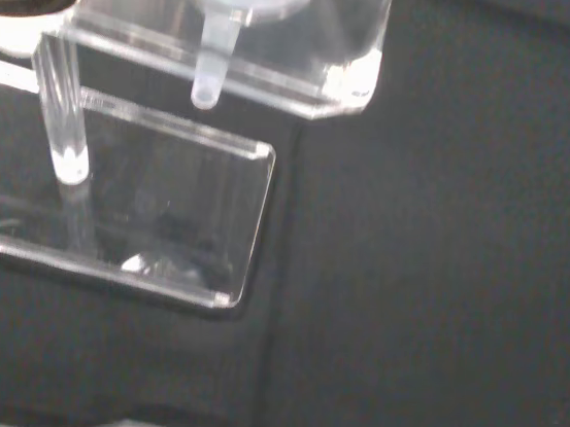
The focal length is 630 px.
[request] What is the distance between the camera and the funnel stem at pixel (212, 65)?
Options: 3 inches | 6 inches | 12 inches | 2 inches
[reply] 6 inches
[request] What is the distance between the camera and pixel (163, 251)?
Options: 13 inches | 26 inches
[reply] 13 inches
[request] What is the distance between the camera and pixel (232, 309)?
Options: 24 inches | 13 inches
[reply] 13 inches
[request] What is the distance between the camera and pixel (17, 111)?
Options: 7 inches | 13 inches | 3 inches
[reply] 13 inches
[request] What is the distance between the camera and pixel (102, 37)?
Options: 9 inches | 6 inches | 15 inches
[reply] 6 inches
